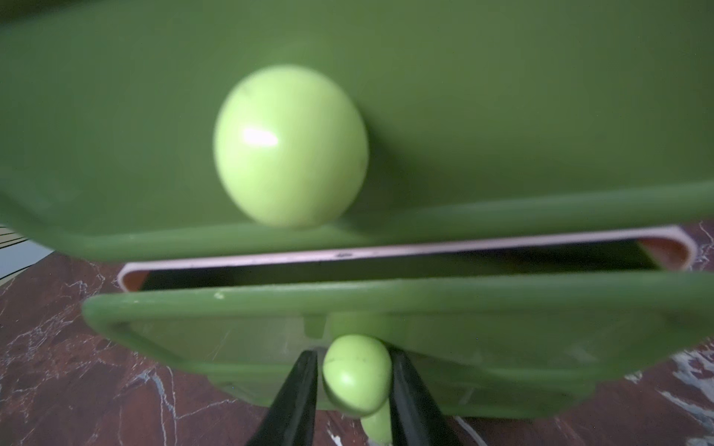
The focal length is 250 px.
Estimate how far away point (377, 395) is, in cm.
7.8
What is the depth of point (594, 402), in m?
0.16
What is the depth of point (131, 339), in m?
0.10
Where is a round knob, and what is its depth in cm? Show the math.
Pixel: (358, 363)
Edges: (323, 375), (391, 375)
Span in the image = 391 - 323 = 68 px
Physical span ~ 2.2 cm
Distance from the camera = focal length * physical span / span in the image = 250 * 2.2 / 68 = 8.1 cm
